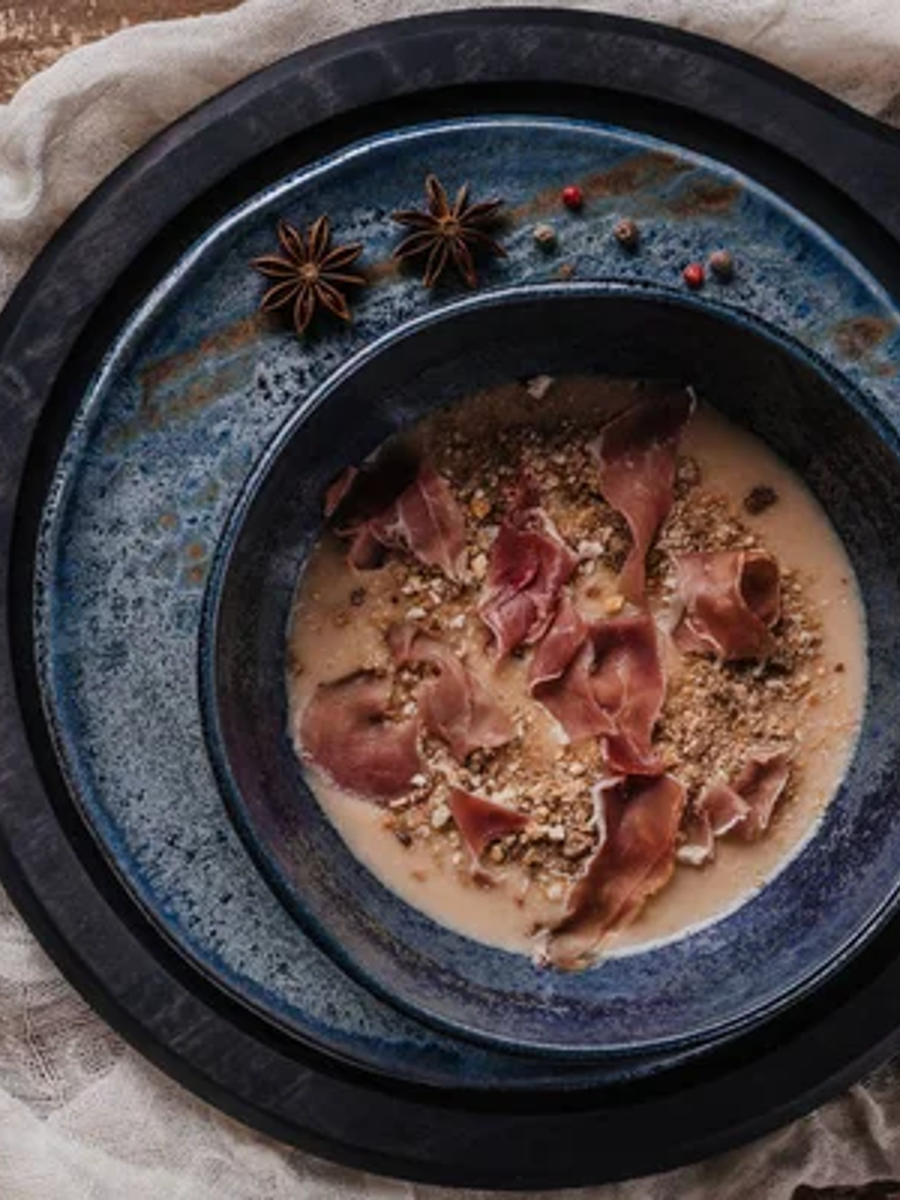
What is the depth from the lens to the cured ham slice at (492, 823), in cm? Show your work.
Edge pixels: (447, 792), (528, 823)
Real span across the line of sight ≈ 2.4 cm
Apparent span = √((528 - 447)² + (823 - 792)²) = 87 px
Focal length ≈ 2780 px
Depth = focal length · real span / apparent span = 2780 · 2.4 / 87 = 76.7 cm
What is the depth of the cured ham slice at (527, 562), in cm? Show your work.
Edge pixels: (526, 487), (501, 657)
Real span across the line of sight ≈ 4.7 cm
Apparent span = √((526 - 501)² + (657 - 487)²) = 172 px
Depth = focal length · real span / apparent span = 2780 · 4.7 / 172 = 76.0 cm
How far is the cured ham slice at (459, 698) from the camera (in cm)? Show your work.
Edge pixels: (391, 625), (498, 748)
Real span across the line of sight ≈ 4.4 cm
Apparent span = √((498 - 391)² + (748 - 625)²) = 163 px
Depth = focal length · real span / apparent span = 2780 · 4.4 / 163 = 75.0 cm
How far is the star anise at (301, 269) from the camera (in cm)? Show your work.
Edge pixels: (309, 222), (309, 335)
Real span across the line of sight ≈ 3.0 cm
Apparent span = 335 - 222 = 113 px
Depth = focal length · real span / apparent span = 2780 · 3.0 / 113 = 73.8 cm
